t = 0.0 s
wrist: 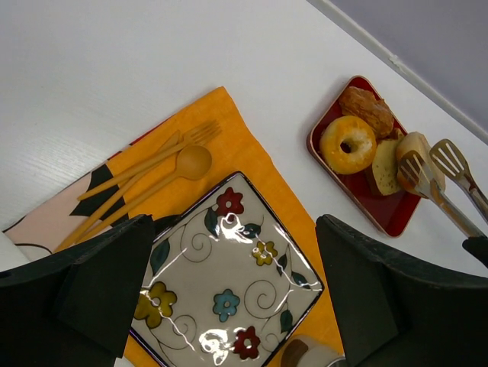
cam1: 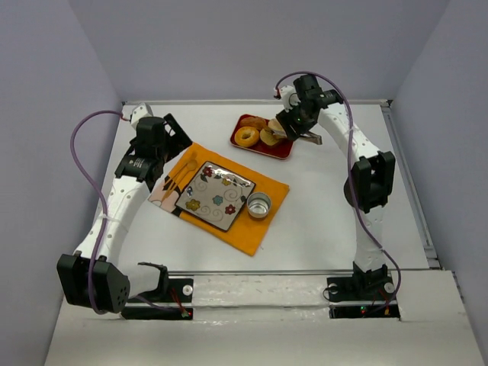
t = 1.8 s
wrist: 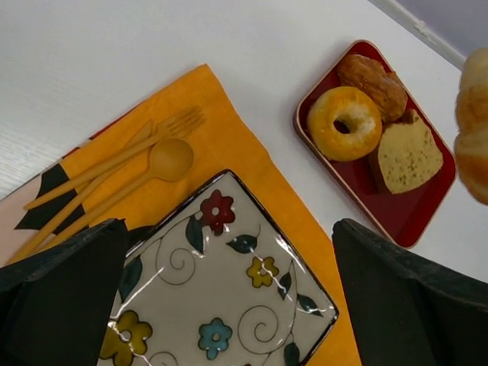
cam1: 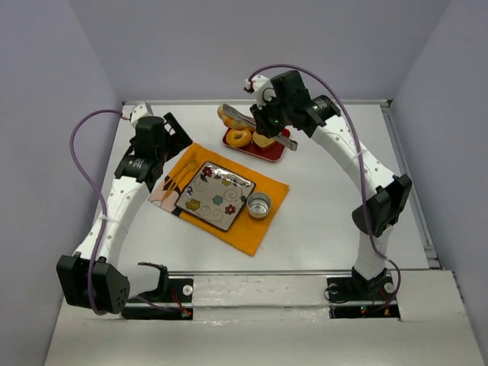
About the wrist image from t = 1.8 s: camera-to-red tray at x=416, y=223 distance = 491 mm.
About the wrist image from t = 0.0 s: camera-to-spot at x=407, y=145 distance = 459 mm.
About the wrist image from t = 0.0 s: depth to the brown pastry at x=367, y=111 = 454 mm.
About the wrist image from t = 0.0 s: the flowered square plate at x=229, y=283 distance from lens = 368 mm.
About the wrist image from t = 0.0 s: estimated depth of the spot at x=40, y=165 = 302 mm.
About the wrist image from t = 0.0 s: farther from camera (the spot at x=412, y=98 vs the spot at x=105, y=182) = The spot at x=412, y=98.
